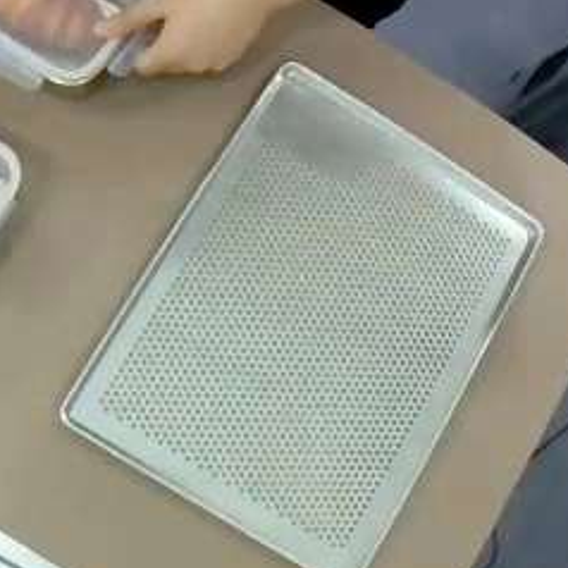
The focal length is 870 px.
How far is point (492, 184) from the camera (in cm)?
82.1
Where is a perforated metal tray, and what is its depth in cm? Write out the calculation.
Pixel: (287, 359)
Edges: (202, 506), (424, 143)
Apparent size = sqrt((424 - 202)^2 + (506 - 143)^2) = 426 px
Actual size: about 40.6 cm
Distance = focal length * actual size / apparent size = 870 * 40.6 / 426 = 82.9 cm
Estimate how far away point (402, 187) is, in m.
0.806
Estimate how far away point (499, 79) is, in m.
1.788
